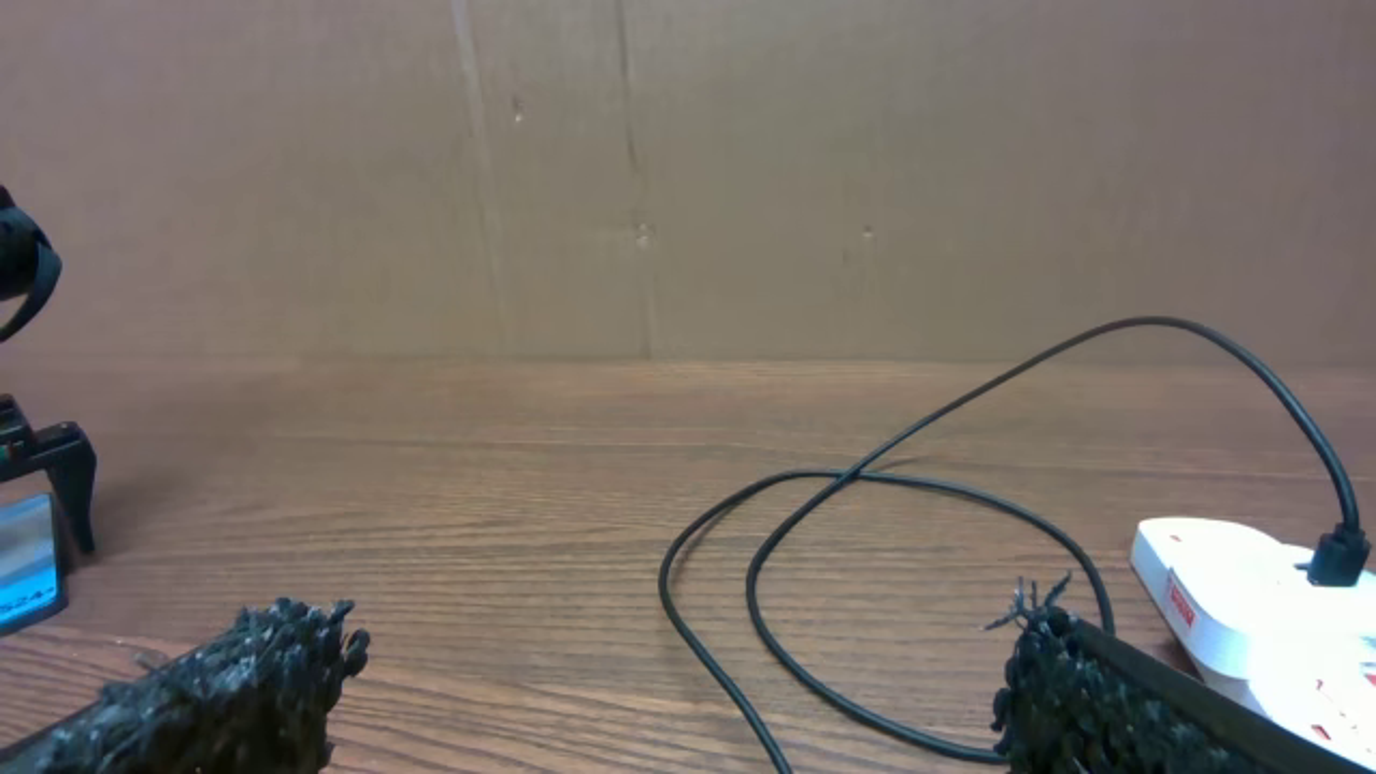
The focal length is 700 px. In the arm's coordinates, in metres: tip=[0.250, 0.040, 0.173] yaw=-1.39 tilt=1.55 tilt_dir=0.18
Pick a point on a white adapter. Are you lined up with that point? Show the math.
White adapter: pixel (1278, 633)
Spot straight below the gripper: below the picture
Offset right in the picture ≈ 0.212 m
Offset up in the picture ≈ 0.122 m
Picture right, in the arm's axes = (cos(yaw), sin(yaw)) = (cos(-1.39), sin(-1.39)) = (0.180, -0.984)
Picture up, in the arm's axes = (-sin(yaw), cos(yaw)) = (0.984, 0.180)
Move = offset right × picture right + offset up × picture up = 0.212 × (0.180, -0.984) + 0.122 × (0.984, 0.180) = (0.158, -0.187) m
Goal = tip + move = (0.250, 0.040) + (0.158, -0.187) = (0.408, -0.147) m
Distance to move = √(0.158² + (-0.187)²) = 0.245 m
Lined up (within 0.02 m)? 0.245 ≥ 0.02, so no
